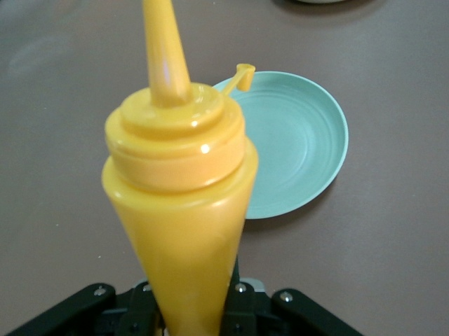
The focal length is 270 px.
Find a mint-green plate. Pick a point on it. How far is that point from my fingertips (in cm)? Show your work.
Where the fingertips would meet: pixel (208, 267), depth ≈ 16.4 cm
Mint-green plate: pixel (297, 126), depth ≈ 32.1 cm
Forward = object depth - fingertip depth = 32.1 - 16.4 = 15.7 cm
Right of the fingertips ≈ 9.5 cm
Down from the fingertips ≈ -11.1 cm
Total distance = √(forward² + right² + down²) = √(15.7² + 9.5² + (-11.1)²) = 21.4 cm
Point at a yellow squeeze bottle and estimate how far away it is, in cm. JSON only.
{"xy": [179, 169], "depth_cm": 6.7}
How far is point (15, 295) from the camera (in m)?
0.303
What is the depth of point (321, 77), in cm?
35.7
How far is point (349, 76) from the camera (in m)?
0.347
